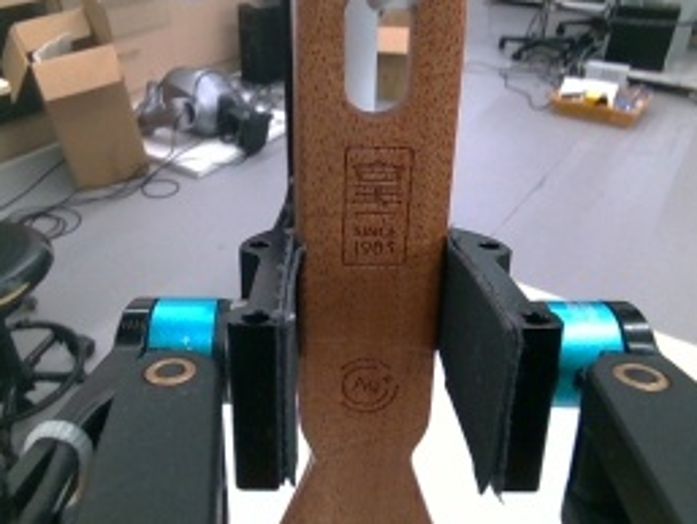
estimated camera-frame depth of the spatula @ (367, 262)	9 cm
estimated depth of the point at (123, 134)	218 cm
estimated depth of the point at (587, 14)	415 cm
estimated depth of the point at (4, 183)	225 cm
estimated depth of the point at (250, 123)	241 cm
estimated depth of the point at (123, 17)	262 cm
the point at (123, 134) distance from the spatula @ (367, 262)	231 cm
